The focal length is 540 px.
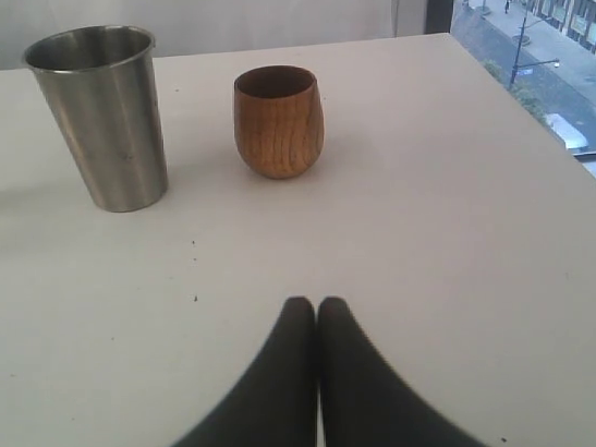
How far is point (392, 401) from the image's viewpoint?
76 mm

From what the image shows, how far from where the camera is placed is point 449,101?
23.42 inches

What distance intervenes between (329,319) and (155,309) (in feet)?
0.918

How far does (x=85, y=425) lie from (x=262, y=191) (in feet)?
0.768

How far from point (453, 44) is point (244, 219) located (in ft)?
1.542

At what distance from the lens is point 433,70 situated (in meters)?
0.669

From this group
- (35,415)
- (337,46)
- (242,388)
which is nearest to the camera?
(242,388)

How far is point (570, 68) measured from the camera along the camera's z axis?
206.6 cm

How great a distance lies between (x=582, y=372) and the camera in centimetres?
31.2

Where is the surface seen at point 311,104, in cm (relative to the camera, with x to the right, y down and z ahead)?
(1.1, -9.8, 43.7)

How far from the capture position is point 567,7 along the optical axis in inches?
81.94

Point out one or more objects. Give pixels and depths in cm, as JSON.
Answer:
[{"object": "steel tumbler", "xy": [107, 123], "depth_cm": 38.5}, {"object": "brown cup", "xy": [278, 123], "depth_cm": 43.2}]

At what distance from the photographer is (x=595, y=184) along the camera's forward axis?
18.11 inches

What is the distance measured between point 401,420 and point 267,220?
1.202ft

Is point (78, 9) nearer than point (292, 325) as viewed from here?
No

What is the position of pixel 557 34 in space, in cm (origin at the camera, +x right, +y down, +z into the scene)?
(102.8, -75.0, 212.2)

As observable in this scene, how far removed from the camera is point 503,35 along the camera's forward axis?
2.200 m

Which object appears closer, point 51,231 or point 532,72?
point 51,231
